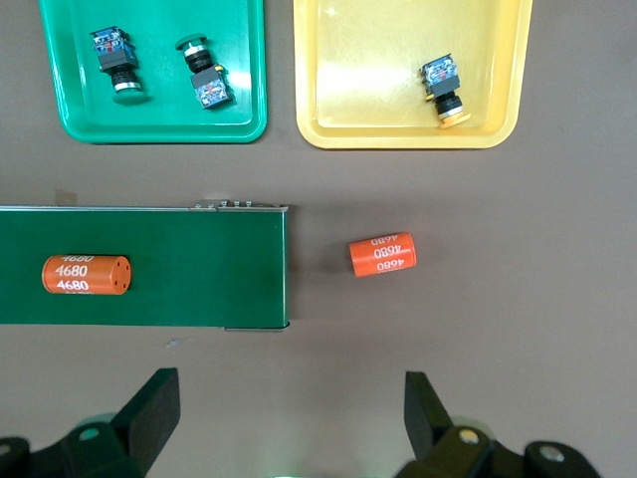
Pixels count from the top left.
- Suppose the picture is rotated 360 degrees. Which side of the gripper would the orange cylinder at 67,274 then be on, left or right?
Options: left | right
- left
- Swinging the camera right or left: which one points it more away from the green tray at 171,117?
Options: right | left
- right
- If a spotlight crossed the photo starting at the left edge, would it light the green tray at 171,117 after or before lighting the centre?
Options: before | after
- before
- Relative to the orange cylinder at 67,274, is steering to the right a move toward or away from it?
Options: away from | toward
- away from
